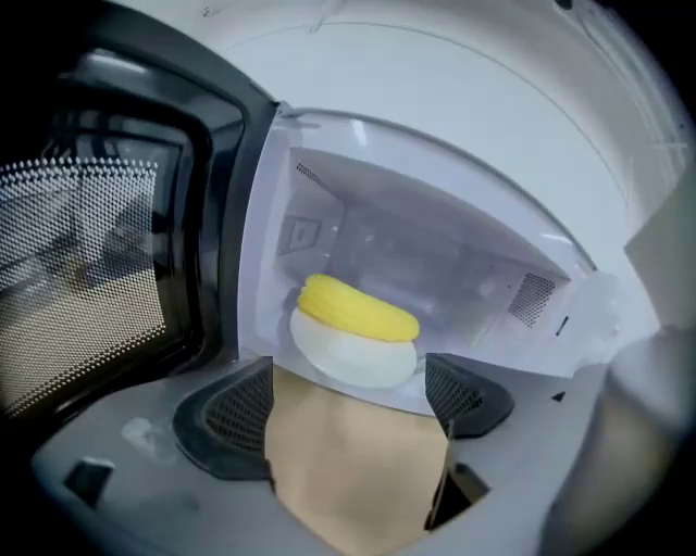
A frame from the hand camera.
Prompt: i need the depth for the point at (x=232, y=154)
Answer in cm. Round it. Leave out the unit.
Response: 7

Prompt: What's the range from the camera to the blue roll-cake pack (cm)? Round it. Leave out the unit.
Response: no blue roll-cake pack visible

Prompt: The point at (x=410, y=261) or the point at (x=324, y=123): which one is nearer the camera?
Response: point at (x=324, y=123)

